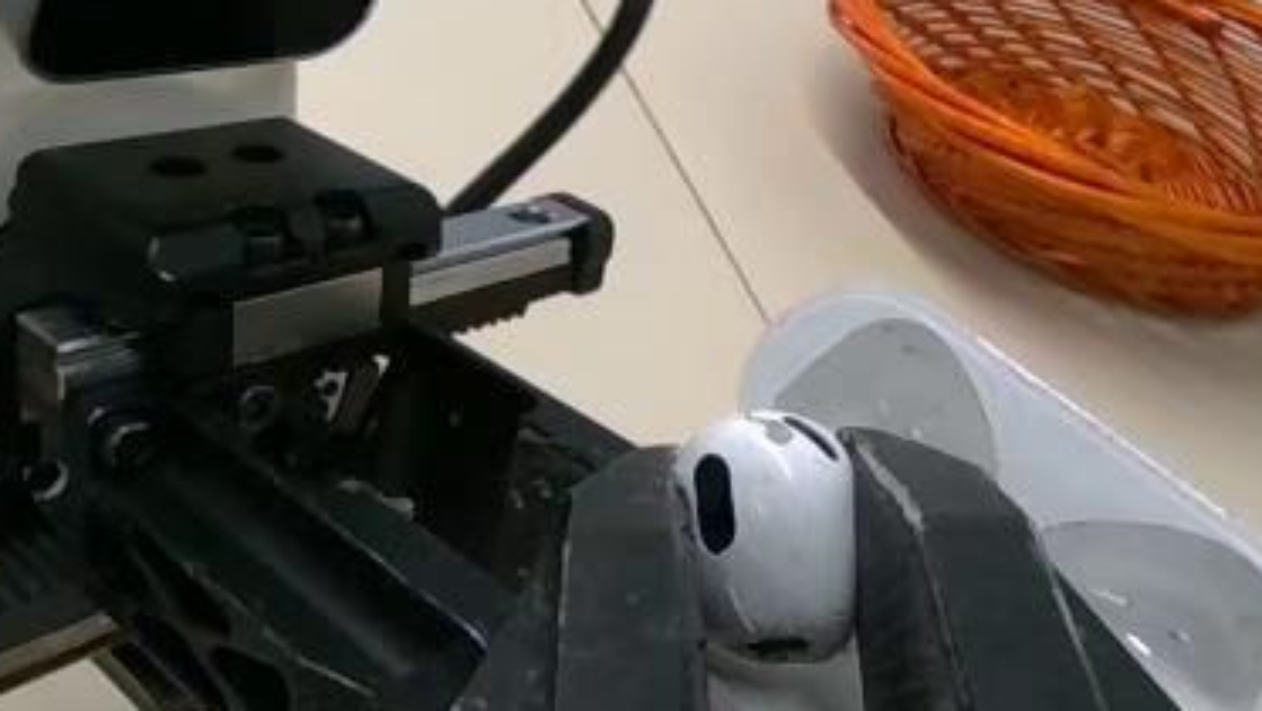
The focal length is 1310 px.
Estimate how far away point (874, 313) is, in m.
0.119
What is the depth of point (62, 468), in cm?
13.8
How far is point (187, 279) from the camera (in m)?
0.133
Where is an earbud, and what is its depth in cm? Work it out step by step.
Position in the image: (762, 479)
Endpoints: (760, 414), (771, 657)
Span in pixels = sqrt((771 - 760)**2 + (657 - 414)**2) = 243 px
Real span ~ 1.7 cm
Distance = focal length * real span / span in pixels = 1310 * 1.7 / 243 = 9.2 cm
